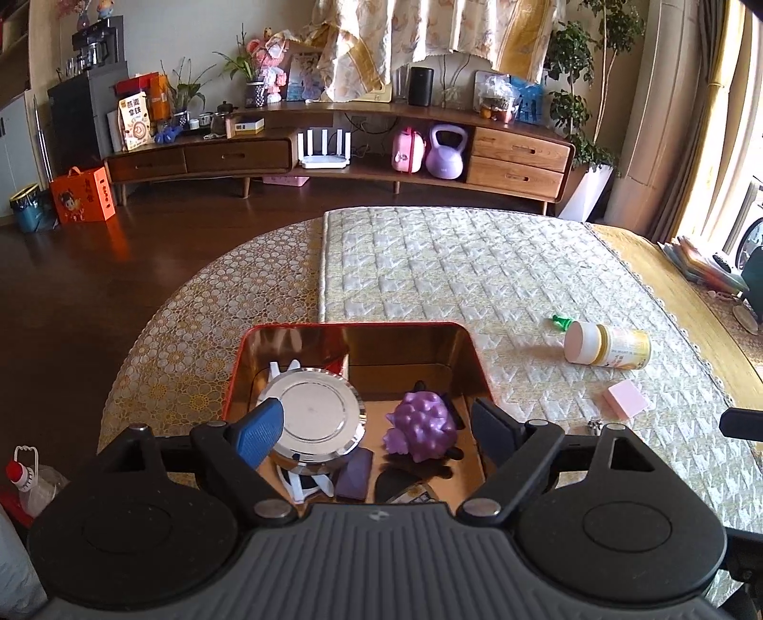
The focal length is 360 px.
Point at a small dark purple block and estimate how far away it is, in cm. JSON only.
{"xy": [354, 475], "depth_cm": 23.0}
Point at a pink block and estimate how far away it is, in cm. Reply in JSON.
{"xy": [625, 399], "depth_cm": 29.7}
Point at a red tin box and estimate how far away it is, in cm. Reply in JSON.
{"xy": [363, 328], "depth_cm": 28.6}
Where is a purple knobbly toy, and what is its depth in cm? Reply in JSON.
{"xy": [422, 425], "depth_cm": 23.0}
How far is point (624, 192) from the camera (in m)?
1.52
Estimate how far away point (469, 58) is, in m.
1.45
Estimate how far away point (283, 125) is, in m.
1.55
